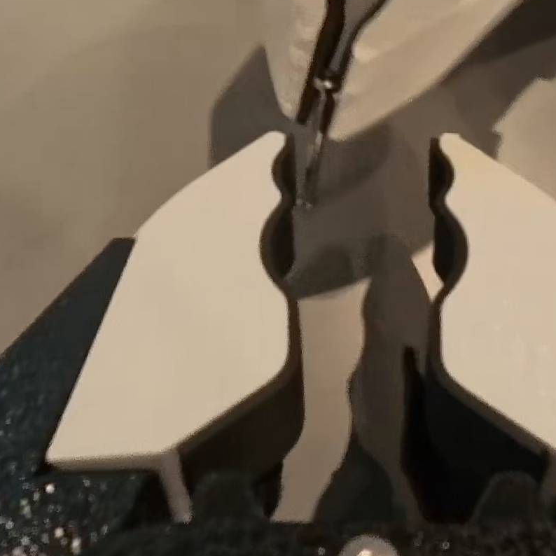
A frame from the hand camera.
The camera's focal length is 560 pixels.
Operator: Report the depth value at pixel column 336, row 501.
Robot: 15.2 cm
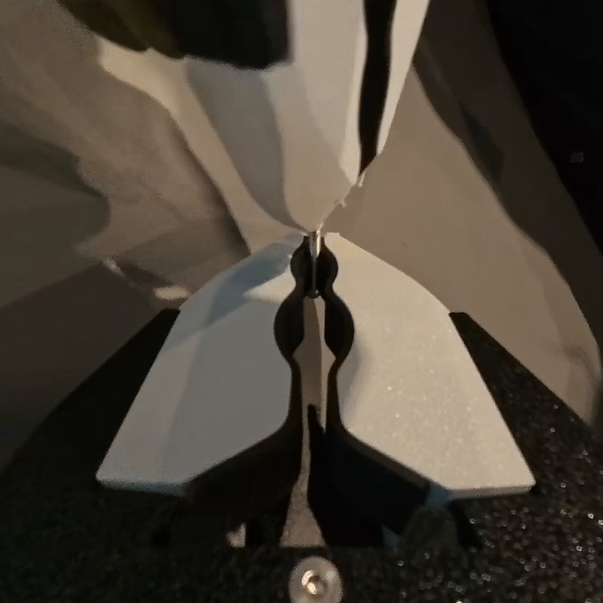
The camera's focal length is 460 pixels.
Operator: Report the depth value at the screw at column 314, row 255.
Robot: 11.9 cm
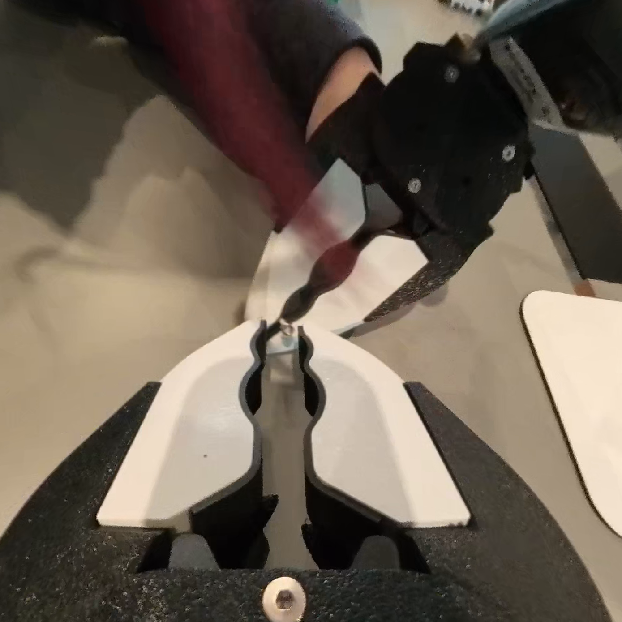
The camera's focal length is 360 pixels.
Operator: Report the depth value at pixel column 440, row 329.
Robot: 23.8 cm
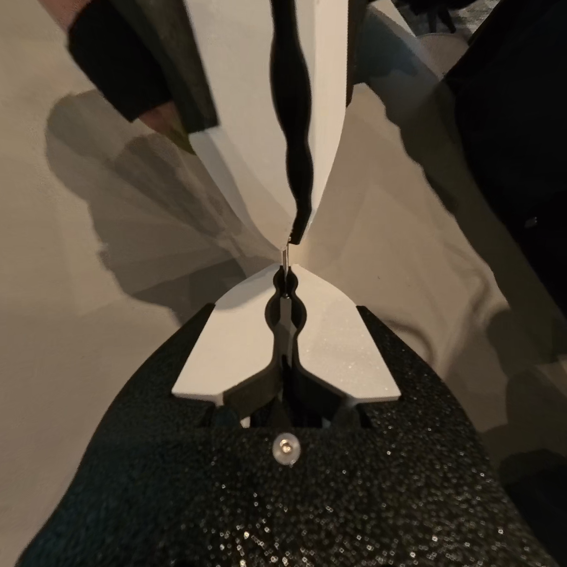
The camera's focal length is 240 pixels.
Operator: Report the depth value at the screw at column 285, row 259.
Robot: 12.2 cm
